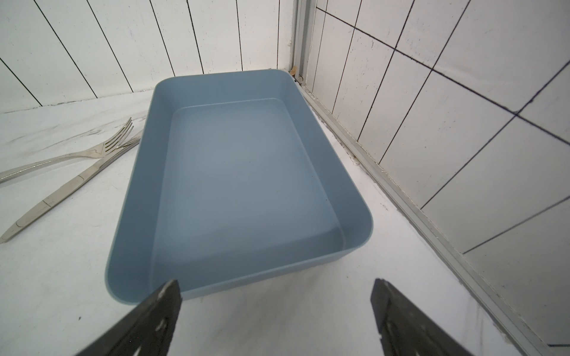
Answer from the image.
- Does the blue-grey storage box at pixel (240, 173) lie beyond 50 cm of the camera?
(A) Yes (B) No
- B
- Based on this photo, what's the distance between the blue-grey storage box at pixel (240, 173) and the point at (404, 276)?
(A) 8 cm (B) 4 cm (C) 2 cm (D) 18 cm
- D
- Which lies at a shorter distance from the camera: the point at (404, 276) or the point at (496, 201)?
(A) the point at (496, 201) (B) the point at (404, 276)
- B
